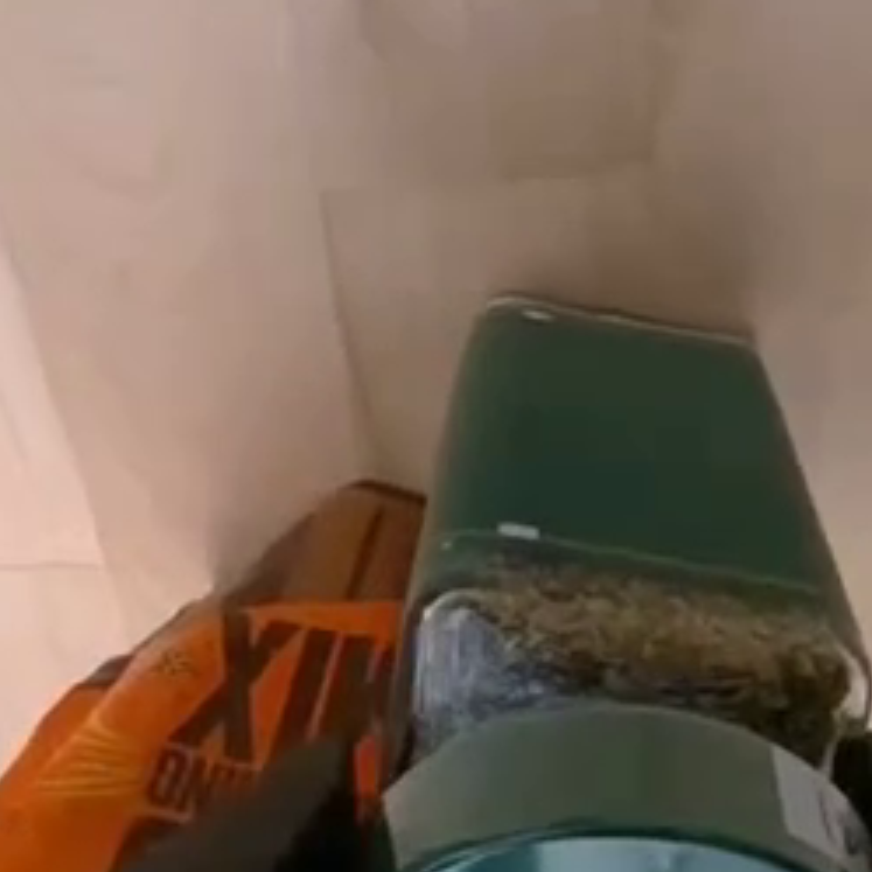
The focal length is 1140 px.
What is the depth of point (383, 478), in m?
0.181
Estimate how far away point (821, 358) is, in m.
0.164
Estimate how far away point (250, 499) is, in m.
0.185
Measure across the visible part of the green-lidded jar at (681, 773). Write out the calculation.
Physical size ≈ 3.8 cm
Edges: (401, 721), (849, 804)
Size in the image = √((849 - 401)² + (804 - 721)²) = 456 px
